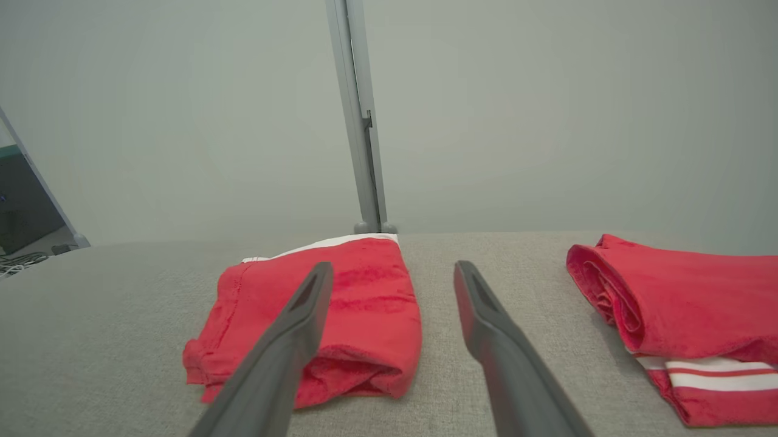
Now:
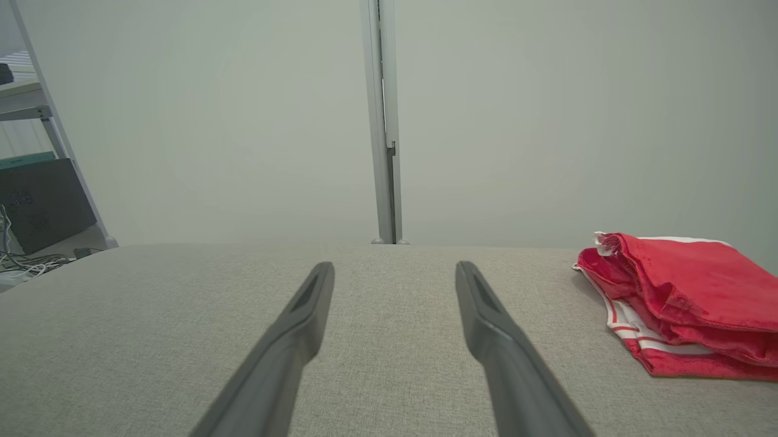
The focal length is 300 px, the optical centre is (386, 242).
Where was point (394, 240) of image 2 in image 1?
[378, 223]
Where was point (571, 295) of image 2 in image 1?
[577, 300]
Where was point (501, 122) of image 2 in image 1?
[491, 81]
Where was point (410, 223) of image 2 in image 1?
[394, 203]
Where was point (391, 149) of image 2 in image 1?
[367, 120]
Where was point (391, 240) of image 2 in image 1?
[375, 223]
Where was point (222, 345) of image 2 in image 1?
[136, 394]
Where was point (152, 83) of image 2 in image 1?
[92, 61]
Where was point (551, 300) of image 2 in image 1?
[552, 309]
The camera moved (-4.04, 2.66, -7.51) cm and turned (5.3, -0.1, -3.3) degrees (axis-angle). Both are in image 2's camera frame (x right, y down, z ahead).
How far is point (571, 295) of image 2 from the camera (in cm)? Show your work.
Match in image 1: (577, 300)
Lens distortion: small
Without the rotation = (577, 300) rotated by (-5.3, 0.1, 3.3) degrees = (578, 341)
Shift in y = 341 - 295 = 46 px
Pixels from centre = 341 - 242 = 99 px
Depth = (focal length * move down - pixels from centre * move ahead) / shift = (300 * 2.66 - 99 * (-7.51)) / 46 = (798 - (-743.49)) / 46 = 1541.49 / 46 = 33.5 cm
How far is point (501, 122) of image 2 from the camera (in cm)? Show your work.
Match in image 1: (491, 81)
Lens distortion: small
Without the rotation = (491, 81) rotated by (-5.3, 0.1, 3.3) degrees = (495, 121)
Shift in x = 495 - 501 = -6 px, too small to triangulate
Depth by eye ~ 67.7 cm
